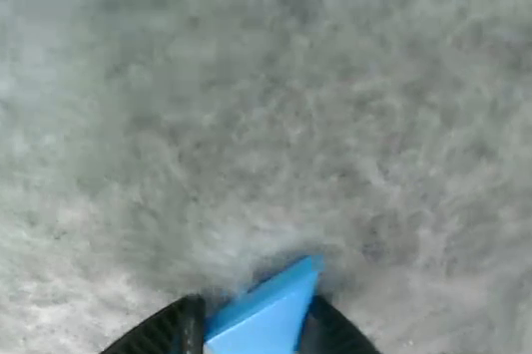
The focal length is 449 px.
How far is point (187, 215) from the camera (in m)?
0.103
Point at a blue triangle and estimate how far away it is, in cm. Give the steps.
Location: (262, 334)
Edge pixels: (223, 308), (300, 332)
Size in pixels = √((300 − 223)² + (332 − 308)²) = 81 px
Physical size ≈ 2.0 cm
Distance = focal length × physical size ÷ size in pixels = 449 × 2.0 ÷ 81 = 11.1 cm
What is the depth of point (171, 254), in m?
0.108
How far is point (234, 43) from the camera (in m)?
0.086
